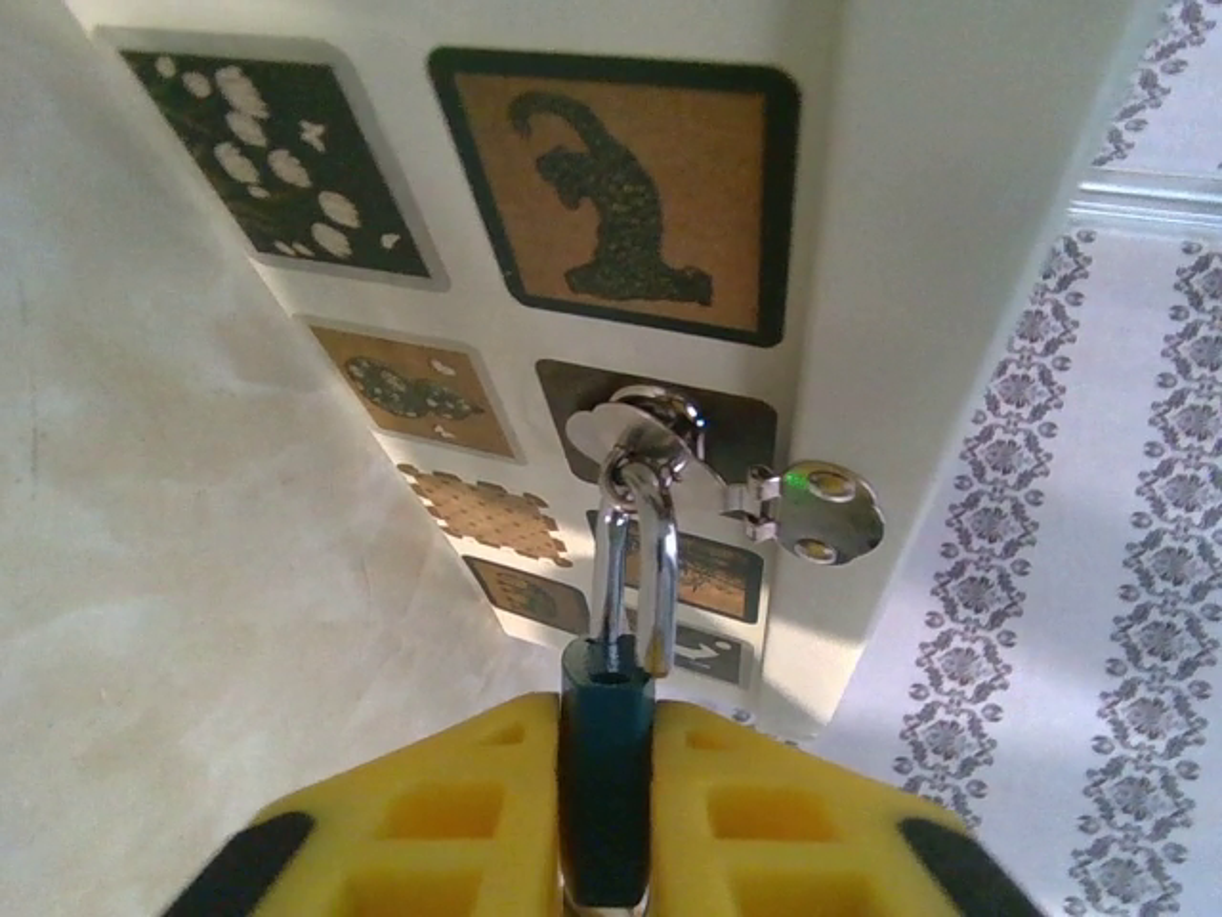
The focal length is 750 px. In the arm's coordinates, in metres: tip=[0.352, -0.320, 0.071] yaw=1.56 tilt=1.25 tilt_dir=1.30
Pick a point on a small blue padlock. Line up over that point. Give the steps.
Small blue padlock: at (608, 784)
Going straight down, the gripper lands at: (252, 622)
Gap right in the picture ≈ -0.009 m (measured parallel to the ground, though from here the point appears right of the landing spot)
Gap up in the picture ≈ 0.009 m (measured parallel to the ground, though from here the point appears below the landing spot)
Picture right, in the arm's axes = (cos(yaw), sin(yaw)) = (cos(1.56), sin(1.56)) = (0.011, 1.000)
Picture up, in the arm's axes = (-sin(yaw), cos(yaw)) = (-1.000, 0.011)
Move = gap right × picture right + gap up × picture up = -0.009 × (0.011, 1.000) + 0.009 × (-1.000, 0.011) = (-0.009, -0.009) m
Goal = tip + move = (0.352, -0.320) + (-0.009, -0.009) = (0.343, -0.329) m
Distance to move = √((-0.009)² + (-0.009)²) = 0.013 m
Lined up before moving (within 0.02 m)? 0.013 < 0.02, so yes
